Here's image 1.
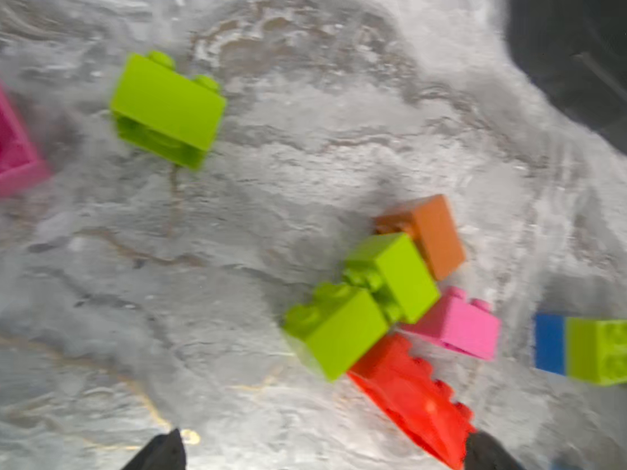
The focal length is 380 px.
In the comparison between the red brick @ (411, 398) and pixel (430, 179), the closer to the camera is the red brick @ (411, 398).
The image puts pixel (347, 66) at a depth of 19 centimeters.
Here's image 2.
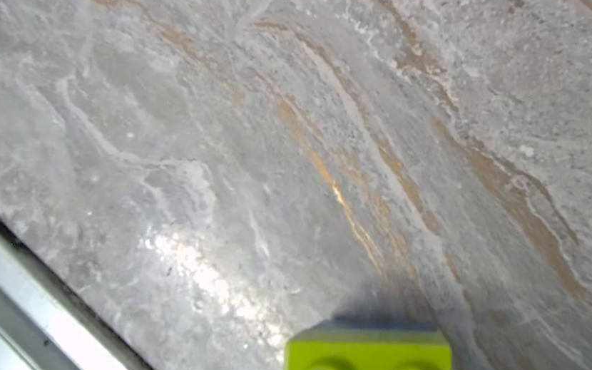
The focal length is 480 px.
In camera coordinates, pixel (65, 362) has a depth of 16 centimeters.
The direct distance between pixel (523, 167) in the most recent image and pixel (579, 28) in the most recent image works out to 4 centimeters.
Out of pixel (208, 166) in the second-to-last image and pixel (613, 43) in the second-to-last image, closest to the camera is pixel (208, 166) in the second-to-last image.
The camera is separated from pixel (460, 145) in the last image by 13 centimeters.
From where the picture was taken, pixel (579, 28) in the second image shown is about 12 centimeters away.
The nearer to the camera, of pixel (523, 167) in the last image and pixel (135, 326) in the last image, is pixel (523, 167) in the last image.
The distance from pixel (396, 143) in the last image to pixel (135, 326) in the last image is 9 centimeters.
